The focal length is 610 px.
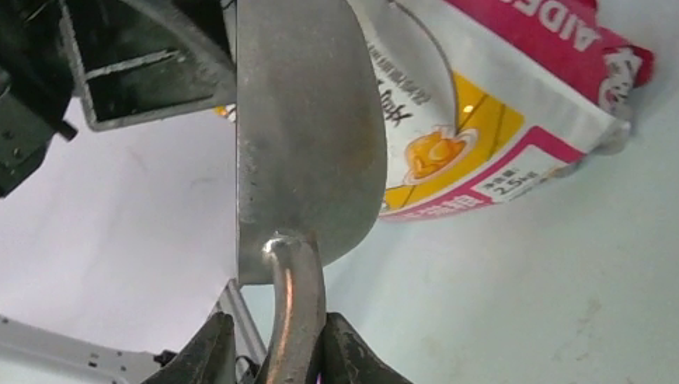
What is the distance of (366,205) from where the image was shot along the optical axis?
0.533 ft

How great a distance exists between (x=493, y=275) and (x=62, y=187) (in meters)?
0.586

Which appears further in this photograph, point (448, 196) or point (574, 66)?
point (448, 196)

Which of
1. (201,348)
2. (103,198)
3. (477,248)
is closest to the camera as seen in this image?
(201,348)

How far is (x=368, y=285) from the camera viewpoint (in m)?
0.617

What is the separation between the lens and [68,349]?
0.532 m

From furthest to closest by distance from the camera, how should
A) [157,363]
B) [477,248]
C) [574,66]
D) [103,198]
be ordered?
[103,198] → [157,363] → [477,248] → [574,66]

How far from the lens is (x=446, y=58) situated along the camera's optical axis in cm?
38.9

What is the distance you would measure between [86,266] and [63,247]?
4.4 centimetres

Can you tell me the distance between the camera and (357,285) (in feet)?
2.077

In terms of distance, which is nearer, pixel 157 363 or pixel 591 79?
pixel 591 79

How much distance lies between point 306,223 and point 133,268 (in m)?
0.779

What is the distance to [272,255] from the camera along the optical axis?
0.142 meters

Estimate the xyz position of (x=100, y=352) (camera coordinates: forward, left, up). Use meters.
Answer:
(0.555, 0.233, -0.156)

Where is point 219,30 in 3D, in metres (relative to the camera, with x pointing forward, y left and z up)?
(0.307, 0.061, 0.081)

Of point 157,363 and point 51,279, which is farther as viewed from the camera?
point 51,279

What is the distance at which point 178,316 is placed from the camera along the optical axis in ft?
3.004

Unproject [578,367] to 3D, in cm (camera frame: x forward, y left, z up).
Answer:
(39.1, -15.1, -11.3)

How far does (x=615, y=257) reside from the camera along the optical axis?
16.09 inches

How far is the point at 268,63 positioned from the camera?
0.150 m

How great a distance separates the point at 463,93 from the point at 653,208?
0.141 metres

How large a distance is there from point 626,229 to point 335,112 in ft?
1.047

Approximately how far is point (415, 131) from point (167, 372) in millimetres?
324
